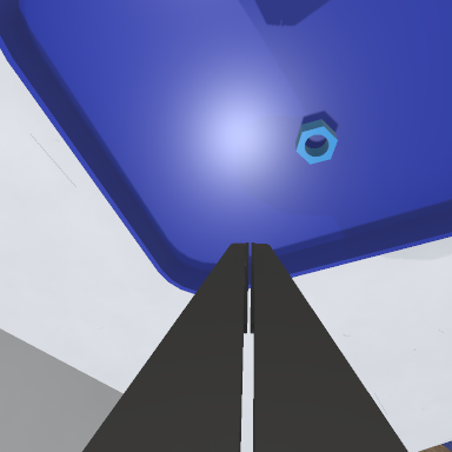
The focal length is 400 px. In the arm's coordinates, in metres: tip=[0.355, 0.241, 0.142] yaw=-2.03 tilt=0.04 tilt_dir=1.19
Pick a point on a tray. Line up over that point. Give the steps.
Tray: pixel (243, 98)
Going straight down, the gripper lands at: (259, 122)
Gap right in the image ≈ -0.008 m
Gap up in the image ≈ 0.013 m
Image right, in the arm's axes = (cos(yaw), sin(yaw)) = (cos(-2.03), sin(-2.03)) = (-0.443, -0.896)
Image up, in the arm's axes = (-sin(yaw), cos(yaw)) = (0.896, -0.443)
Move = gap right * image right + gap up * image up = -0.008 * (-0.443, -0.896) + 0.013 * (0.896, -0.443) = (0.015, 0.001) m
Goal = tip + move = (0.355, 0.241) + (0.015, 0.001) = (0.370, 0.242) m
Length of the move = sqrt(0.015^2 + 0.001^2) = 0.015 m
Lined up to begin with (within 0.02 m)? 0.015 < 0.02, so yes
